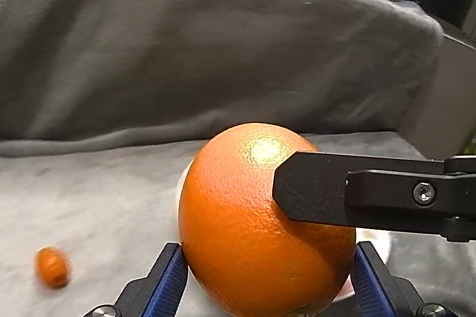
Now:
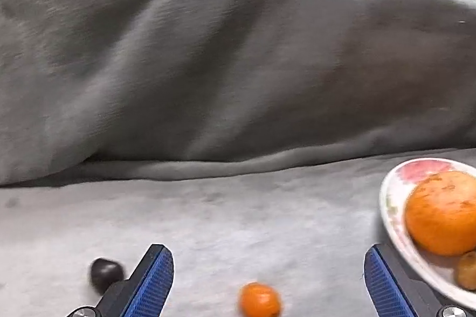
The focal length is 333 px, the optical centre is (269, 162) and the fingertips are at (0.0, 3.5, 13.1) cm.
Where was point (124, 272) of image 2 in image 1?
out of view
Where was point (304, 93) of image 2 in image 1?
[122, 74]
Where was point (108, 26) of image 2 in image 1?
out of view
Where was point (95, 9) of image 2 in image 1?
out of view
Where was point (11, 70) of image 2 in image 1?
out of view
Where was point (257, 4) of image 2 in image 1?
out of view
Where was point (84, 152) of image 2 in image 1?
out of view
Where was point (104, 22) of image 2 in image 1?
out of view
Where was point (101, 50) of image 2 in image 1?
out of view
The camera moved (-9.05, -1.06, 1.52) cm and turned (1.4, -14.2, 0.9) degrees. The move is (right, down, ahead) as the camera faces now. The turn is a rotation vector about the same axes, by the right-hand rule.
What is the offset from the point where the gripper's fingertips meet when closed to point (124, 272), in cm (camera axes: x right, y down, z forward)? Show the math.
Same point in image 1: out of view, so can't triangulate
Estimated depth ≈ 19.4 cm
Right of the camera ≈ -9.4 cm
Down from the camera ≈ 7.2 cm
From the fingertips = (right, down, depth) − fingertips = (-9.4, 7.2, 19.4) − (0.0, 3.5, 13.1) = (-9.4, 3.7, 6.3) cm
Is that point where the fingertips would close? no
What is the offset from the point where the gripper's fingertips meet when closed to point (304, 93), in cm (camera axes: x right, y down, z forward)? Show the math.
Same point in image 1: (122, 74)
Lens distortion: too large to triangulate
Estimated depth ≈ 28.3 cm
Right of the camera = (x − centre x) × depth / focal length = (304 − 269) × 28.3 / 333 = 3.0 cm
Down from the camera = (y − centre y) × depth / focal length = (93 − 162) × 28.3 / 333 = -5.9 cm
From the fingertips = (right, down, depth) − fingertips = (3.0, -5.9, 28.3) − (0.0, 3.5, 13.1) = (3.0, -9.4, 15.2) cm
Is that point where the fingertips would close? no
